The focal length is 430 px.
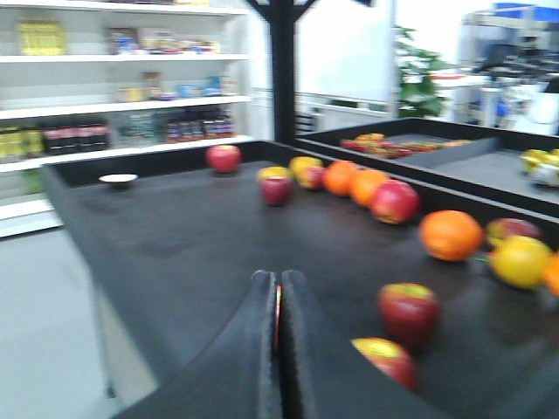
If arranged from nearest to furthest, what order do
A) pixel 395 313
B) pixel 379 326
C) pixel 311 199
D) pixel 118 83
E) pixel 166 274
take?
pixel 395 313 < pixel 379 326 < pixel 166 274 < pixel 311 199 < pixel 118 83

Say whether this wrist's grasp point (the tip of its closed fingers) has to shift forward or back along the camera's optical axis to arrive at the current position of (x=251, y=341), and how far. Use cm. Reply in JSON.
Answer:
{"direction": "back", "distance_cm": 4.0}

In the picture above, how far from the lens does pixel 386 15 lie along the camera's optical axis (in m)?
1.845

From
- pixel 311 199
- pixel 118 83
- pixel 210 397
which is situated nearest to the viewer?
pixel 210 397

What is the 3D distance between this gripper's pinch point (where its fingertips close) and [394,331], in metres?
0.445

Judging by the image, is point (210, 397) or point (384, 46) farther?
point (384, 46)

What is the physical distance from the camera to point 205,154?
4.666 feet

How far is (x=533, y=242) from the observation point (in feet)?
2.211

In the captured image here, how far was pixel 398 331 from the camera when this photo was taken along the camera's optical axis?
51.6 centimetres

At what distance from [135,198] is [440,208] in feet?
2.441

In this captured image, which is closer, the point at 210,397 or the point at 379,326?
the point at 210,397

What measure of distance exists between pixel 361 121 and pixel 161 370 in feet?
5.993

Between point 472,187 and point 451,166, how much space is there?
42.8cm

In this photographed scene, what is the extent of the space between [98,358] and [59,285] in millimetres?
657

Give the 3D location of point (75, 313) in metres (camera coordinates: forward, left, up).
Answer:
(1.829, 0.853, -0.491)

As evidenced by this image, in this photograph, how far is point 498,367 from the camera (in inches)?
20.42

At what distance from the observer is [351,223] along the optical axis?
3.153 feet

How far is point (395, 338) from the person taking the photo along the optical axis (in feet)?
1.731

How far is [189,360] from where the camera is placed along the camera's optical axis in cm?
43.3

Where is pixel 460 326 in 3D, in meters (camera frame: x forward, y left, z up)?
(0.595, -0.248, -0.178)

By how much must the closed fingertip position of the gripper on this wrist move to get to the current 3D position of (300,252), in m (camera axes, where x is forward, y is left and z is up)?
(0.695, -0.040, -0.076)

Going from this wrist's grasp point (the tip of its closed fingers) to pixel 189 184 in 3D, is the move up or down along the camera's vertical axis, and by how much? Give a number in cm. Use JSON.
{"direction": "up", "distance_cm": 6.5}

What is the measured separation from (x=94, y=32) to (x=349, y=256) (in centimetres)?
276.8

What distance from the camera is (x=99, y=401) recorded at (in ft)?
4.483

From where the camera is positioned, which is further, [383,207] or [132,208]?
[132,208]

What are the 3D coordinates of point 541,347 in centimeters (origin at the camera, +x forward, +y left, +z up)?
(55.2, -33.2, -19.1)

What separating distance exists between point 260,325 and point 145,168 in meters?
1.298
